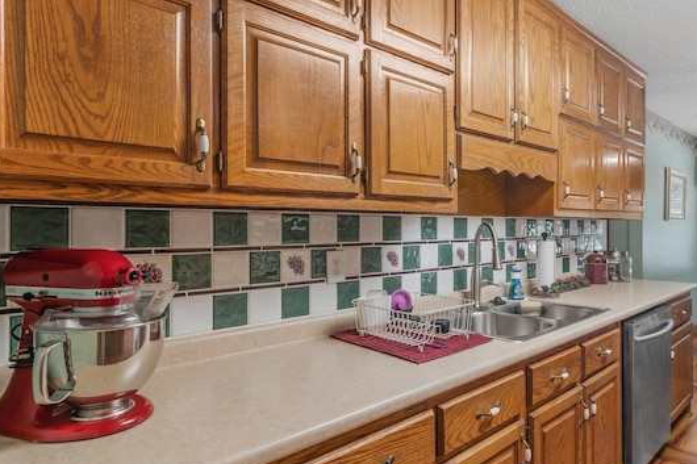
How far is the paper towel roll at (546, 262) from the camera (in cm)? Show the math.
Edge pixels: (547, 237), (546, 287)
True size ≈ 27.5 cm
Size in the image = √((547 − 546)² + (287 − 237)²) = 50 px
Focal length ≈ 470 px
Distance = focal length × true size / size in the image = 470 × 27.5 / 50 = 258.5 cm
